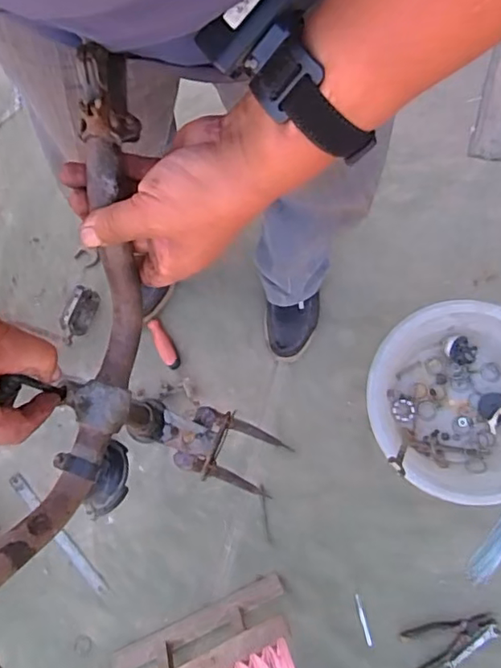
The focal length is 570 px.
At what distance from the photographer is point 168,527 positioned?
1065 mm

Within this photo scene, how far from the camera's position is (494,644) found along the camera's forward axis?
962 mm

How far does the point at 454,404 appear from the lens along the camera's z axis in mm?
1075

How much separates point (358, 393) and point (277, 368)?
16.1 cm

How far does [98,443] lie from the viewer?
401mm

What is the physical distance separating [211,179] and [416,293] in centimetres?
89.7

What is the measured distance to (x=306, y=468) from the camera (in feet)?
3.49

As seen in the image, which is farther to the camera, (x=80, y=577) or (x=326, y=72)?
(x=80, y=577)

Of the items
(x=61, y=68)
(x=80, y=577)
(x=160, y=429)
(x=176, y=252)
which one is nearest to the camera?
(x=176, y=252)

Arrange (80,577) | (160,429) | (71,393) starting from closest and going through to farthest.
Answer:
(71,393), (160,429), (80,577)

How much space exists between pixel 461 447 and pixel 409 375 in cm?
15.7

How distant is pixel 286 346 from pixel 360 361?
0.15 meters

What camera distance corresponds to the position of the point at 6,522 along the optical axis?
1055 millimetres

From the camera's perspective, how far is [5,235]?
1.18 meters

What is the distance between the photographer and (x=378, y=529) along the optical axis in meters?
1.03

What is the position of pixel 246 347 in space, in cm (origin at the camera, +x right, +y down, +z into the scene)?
(-0.8, 2.6, 112.7)

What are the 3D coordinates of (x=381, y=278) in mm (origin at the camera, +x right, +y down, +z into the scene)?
(264, -111, 1148)

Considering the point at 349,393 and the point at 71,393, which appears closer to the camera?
the point at 71,393

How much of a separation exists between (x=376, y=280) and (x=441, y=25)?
0.91 meters

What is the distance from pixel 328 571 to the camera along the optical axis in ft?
3.34

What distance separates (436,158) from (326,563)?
0.84 m

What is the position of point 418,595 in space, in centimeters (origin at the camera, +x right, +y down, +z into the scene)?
(28.9, 45.0, 99.9)

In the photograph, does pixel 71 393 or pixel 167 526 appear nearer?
pixel 71 393
